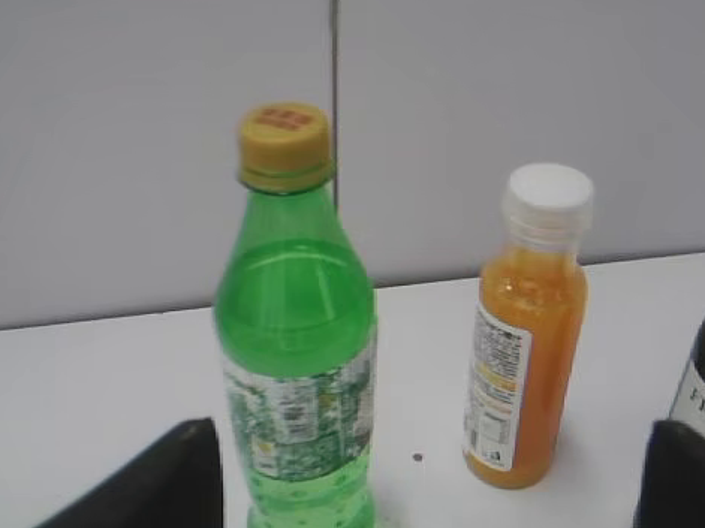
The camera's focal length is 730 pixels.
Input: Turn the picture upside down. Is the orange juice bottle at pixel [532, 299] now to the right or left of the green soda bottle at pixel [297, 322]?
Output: left
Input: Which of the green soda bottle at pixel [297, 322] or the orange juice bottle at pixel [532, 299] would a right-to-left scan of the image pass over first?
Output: the orange juice bottle
